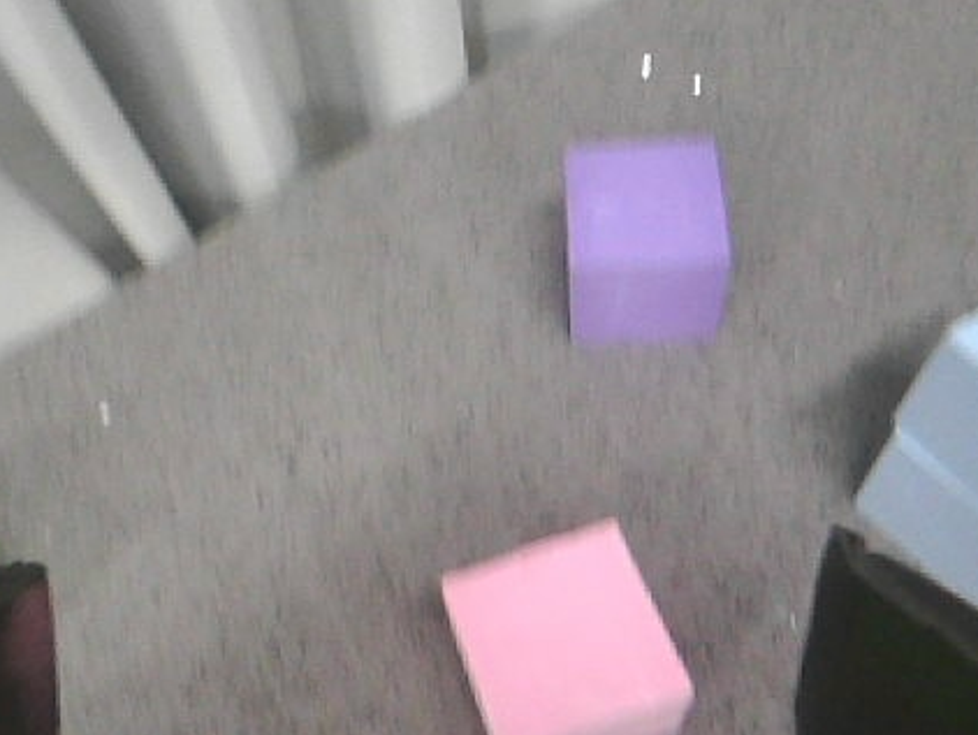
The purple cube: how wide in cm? 5.9 cm
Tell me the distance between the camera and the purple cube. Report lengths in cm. 43.2 cm
